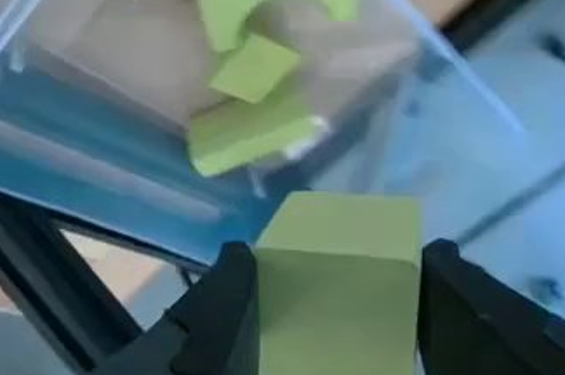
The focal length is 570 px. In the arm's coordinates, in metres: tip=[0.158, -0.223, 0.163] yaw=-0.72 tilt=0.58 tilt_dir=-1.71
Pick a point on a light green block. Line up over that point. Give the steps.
Light green block: at (338, 296)
Going straight down, the gripper lands at: (329, 271)
Error right in the image: about -0.005 m
Error up in the image: about 0.013 m (as if seen from straight overhead; perspective puts the point's pixel below the landing spot)
Image right, in the arm's axes = (cos(yaw), sin(yaw)) = (cos(-0.72), sin(-0.72)) = (0.752, -0.659)
Image up, in the arm's axes = (-sin(yaw), cos(yaw)) = (0.659, 0.752)
Move = error right * image right + error up * image up = -0.005 * (0.752, -0.659) + 0.013 * (0.659, 0.752) = (0.005, 0.013) m
New position = tip + move = (0.158, -0.223) + (0.005, 0.013) = (0.163, -0.210) m
Distance to move = sqrt(0.005^2 + 0.013^2) = 0.014 m
Lined up before moving (within 0.02 m)? 0.014 < 0.02, so yes
